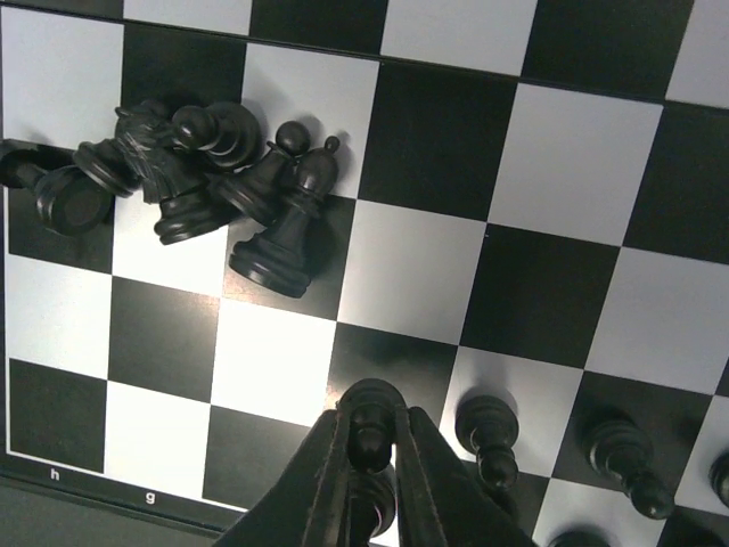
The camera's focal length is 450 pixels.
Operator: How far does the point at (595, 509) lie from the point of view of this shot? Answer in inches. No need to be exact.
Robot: 5 inches
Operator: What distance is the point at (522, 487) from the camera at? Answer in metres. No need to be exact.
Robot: 0.12 metres
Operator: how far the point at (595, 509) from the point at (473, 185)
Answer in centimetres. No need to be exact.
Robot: 9 centimetres
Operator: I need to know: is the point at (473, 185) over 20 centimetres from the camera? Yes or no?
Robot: no
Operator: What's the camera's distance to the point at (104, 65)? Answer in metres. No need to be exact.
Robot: 0.11 metres
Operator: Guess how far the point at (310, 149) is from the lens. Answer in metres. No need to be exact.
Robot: 0.11 metres
